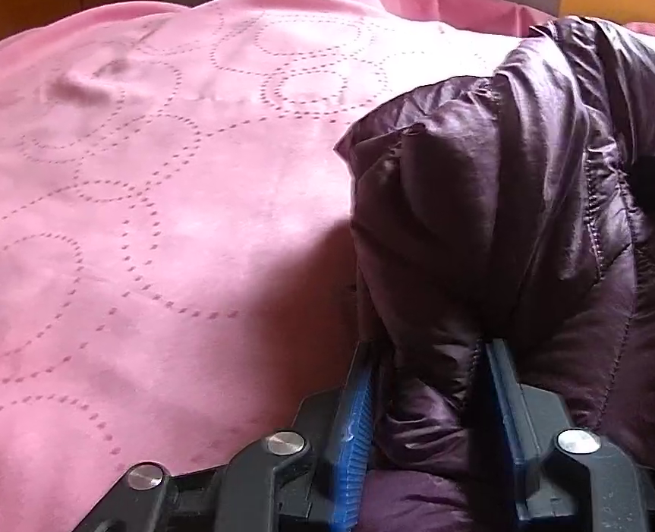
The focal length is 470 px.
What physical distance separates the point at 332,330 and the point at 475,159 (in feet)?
0.339

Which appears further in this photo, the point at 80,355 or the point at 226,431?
the point at 80,355

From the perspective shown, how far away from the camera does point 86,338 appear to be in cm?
20.0

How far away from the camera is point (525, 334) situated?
0.125m

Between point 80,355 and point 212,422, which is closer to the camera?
point 212,422

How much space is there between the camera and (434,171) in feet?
0.375

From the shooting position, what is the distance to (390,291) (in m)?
0.125

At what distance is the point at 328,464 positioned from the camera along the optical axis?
0.079 metres

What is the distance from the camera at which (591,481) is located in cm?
6.0

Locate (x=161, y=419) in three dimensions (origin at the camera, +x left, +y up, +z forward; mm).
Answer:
(67, -59, 169)

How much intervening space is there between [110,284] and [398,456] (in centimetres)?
17.6

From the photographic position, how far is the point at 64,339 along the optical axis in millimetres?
201

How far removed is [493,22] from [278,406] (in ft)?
2.937

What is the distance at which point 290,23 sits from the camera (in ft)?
1.385

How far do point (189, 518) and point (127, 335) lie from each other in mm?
145

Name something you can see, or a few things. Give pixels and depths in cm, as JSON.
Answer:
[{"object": "pink bed cover", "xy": [89, 228], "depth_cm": 25.7}]

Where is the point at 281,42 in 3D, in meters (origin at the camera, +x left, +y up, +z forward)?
(0.050, 0.199, 0.391)

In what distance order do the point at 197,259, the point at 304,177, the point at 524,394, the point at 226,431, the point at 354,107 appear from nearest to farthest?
1. the point at 524,394
2. the point at 226,431
3. the point at 197,259
4. the point at 304,177
5. the point at 354,107
